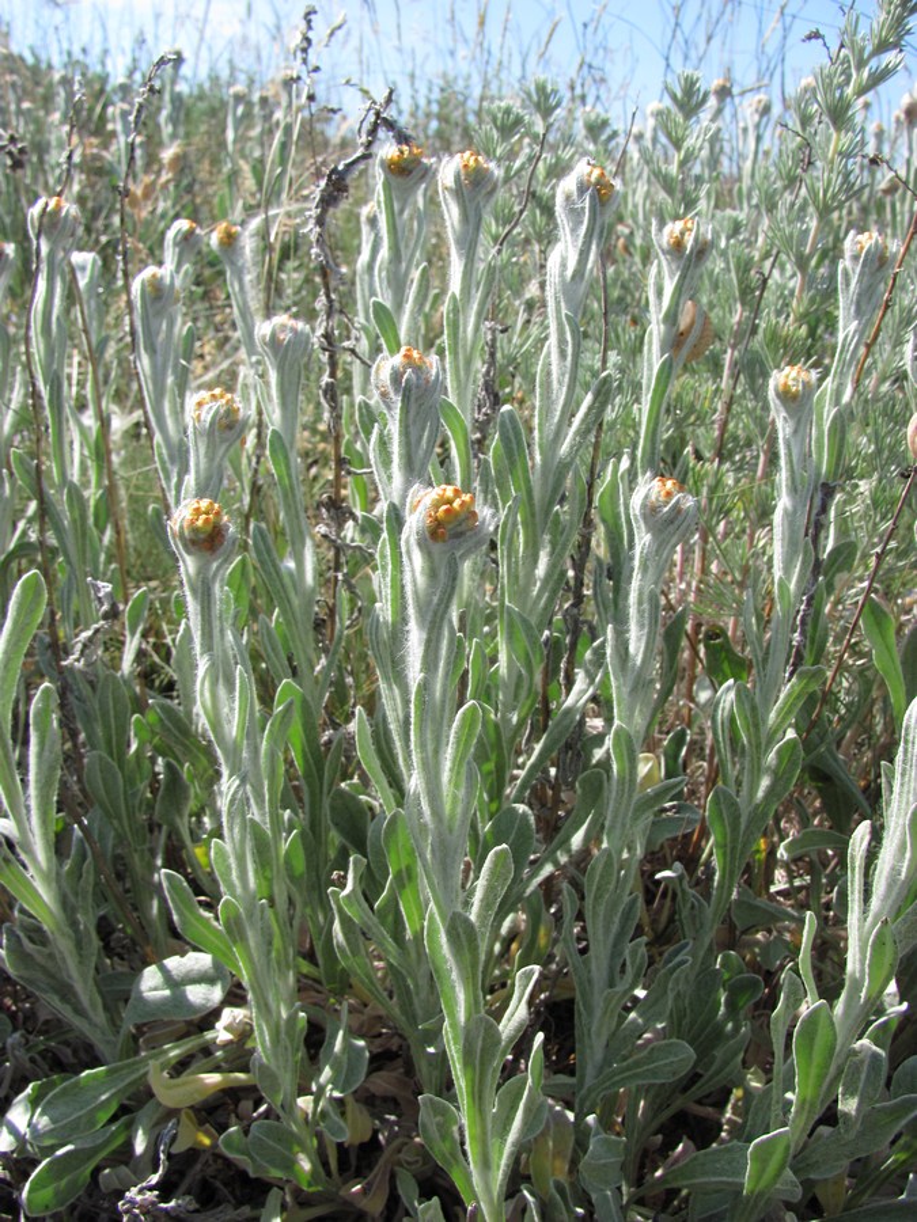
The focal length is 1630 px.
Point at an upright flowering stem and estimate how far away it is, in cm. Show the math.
Position in the image: (246, 818)
Opposite edges: (197, 497), (317, 1176)
Apparent size = sqrt((317 - 197)^2 + (1176 - 497)^2) = 690 px
Real size ≈ 17.4 cm
Distance = focal length * real size / apparent size = 1630 * 17.4 / 690 = 41.1 cm
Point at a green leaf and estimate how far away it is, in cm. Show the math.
Position in the image: (811, 1066)
Opposite edges: (798, 1146), (821, 1001)
Apparent size = sqrt((821 - 798)^2 + (1146 - 1001)^2) = 147 px
Real size ≈ 3.5 cm
Distance = focal length * real size / apparent size = 1630 * 3.5 / 147 = 38.8 cm
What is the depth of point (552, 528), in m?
0.470
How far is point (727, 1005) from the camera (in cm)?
45.4
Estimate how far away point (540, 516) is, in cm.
46.3
